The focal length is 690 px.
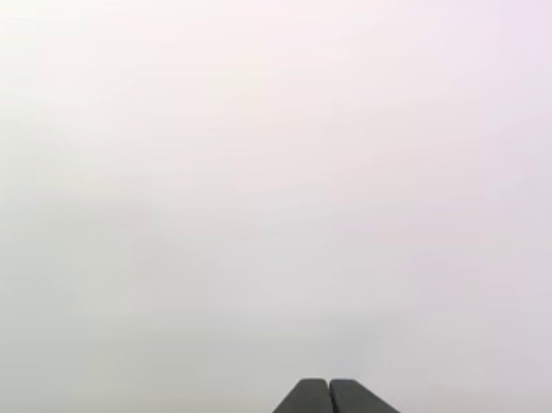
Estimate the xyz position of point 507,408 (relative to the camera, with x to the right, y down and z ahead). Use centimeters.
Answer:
(35.6, 31.1, 103.6)

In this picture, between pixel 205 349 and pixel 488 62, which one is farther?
pixel 205 349

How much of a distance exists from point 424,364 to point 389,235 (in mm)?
210

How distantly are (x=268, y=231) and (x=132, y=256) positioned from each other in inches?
8.31

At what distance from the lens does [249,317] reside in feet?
3.428

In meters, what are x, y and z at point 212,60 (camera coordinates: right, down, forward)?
(-0.088, -0.201, 0.990)

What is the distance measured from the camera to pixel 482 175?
3.236 feet

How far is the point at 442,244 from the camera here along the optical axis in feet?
3.301

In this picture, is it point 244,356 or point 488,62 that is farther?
point 244,356

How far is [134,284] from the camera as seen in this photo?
105.0 centimetres

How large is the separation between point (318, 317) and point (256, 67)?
37.5cm

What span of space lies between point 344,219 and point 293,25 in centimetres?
27.8

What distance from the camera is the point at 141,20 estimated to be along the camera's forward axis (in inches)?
38.92

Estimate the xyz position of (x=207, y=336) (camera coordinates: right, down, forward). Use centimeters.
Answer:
(-10.6, 20.2, 105.5)

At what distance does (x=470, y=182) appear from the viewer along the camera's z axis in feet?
3.246

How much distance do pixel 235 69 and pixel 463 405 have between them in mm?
607

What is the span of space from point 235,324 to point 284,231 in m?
0.164

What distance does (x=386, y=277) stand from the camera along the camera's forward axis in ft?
3.346

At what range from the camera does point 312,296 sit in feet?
3.389

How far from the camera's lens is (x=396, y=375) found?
1.042 metres
